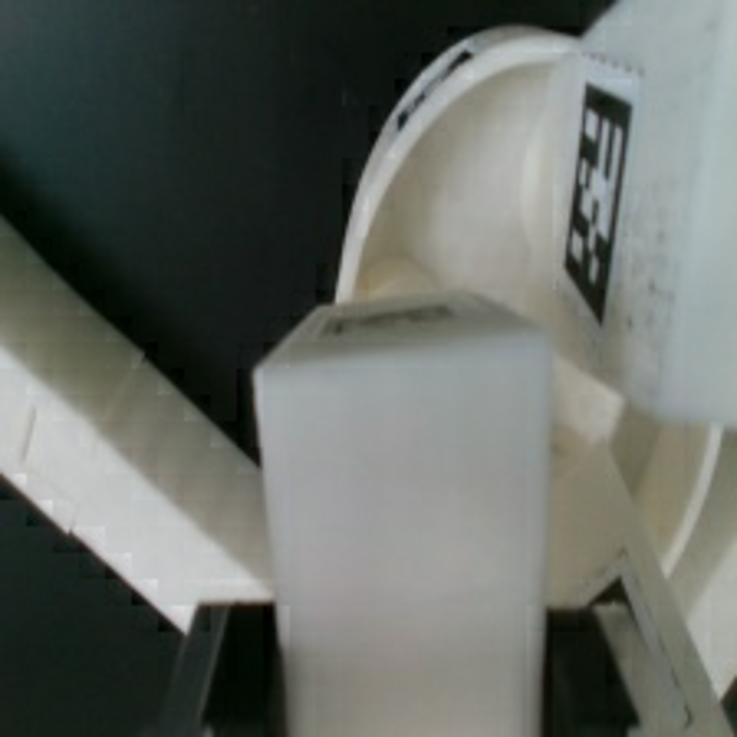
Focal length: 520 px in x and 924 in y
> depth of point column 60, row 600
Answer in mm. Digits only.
190
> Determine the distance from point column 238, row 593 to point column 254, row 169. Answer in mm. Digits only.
71
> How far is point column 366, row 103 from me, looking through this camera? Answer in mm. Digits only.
151
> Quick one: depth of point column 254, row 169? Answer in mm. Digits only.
155
